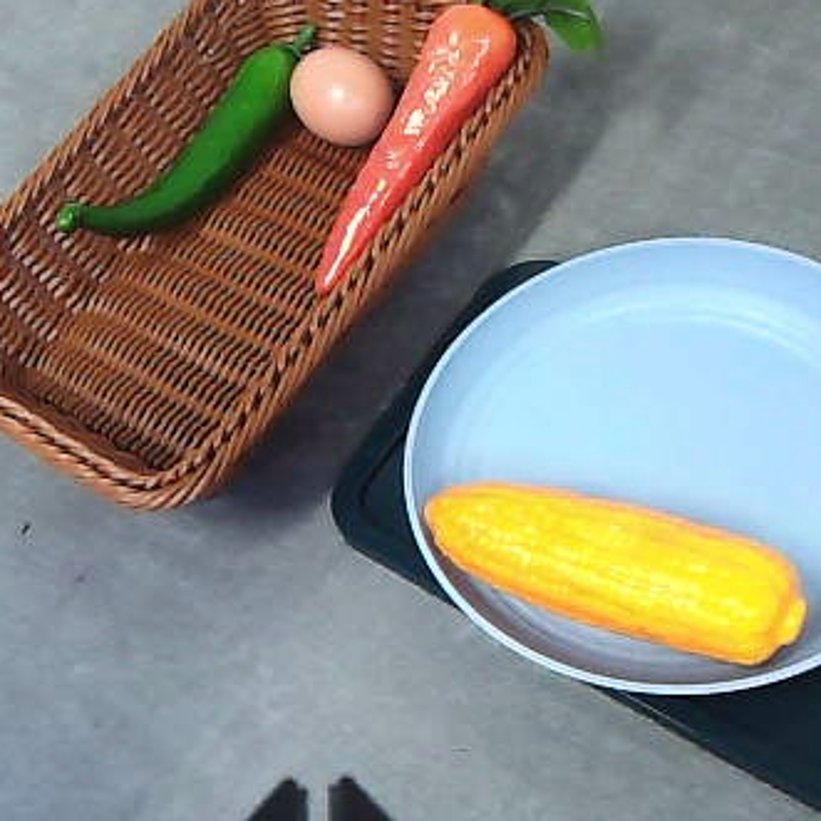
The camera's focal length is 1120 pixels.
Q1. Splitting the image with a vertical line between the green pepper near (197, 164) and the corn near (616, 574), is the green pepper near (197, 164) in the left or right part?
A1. Left.

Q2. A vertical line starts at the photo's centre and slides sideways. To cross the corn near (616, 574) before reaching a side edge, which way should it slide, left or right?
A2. Right.

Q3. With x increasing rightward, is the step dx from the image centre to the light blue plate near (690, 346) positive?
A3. Yes.

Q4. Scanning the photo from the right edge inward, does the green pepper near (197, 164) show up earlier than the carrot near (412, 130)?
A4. No.

